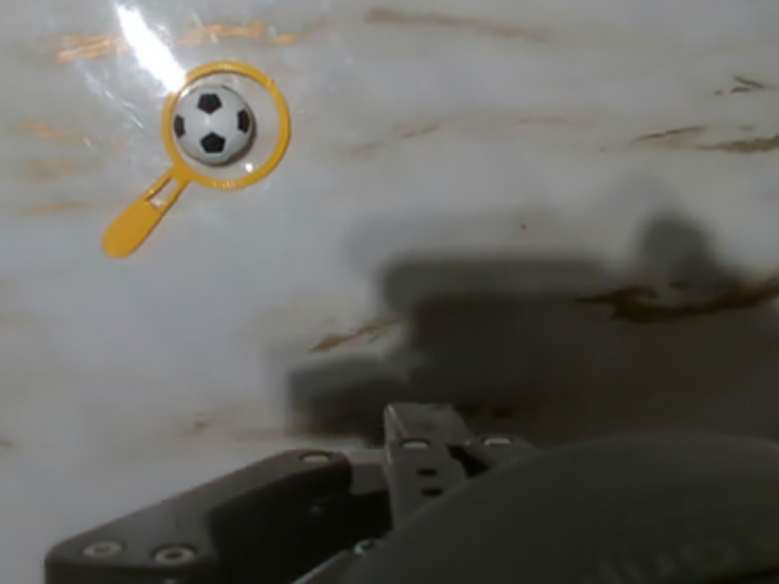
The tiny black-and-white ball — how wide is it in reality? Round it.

4 cm.

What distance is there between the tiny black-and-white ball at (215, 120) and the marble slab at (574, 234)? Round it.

18 cm.

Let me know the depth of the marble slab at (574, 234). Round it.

45 cm.

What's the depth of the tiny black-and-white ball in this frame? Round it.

41 cm.

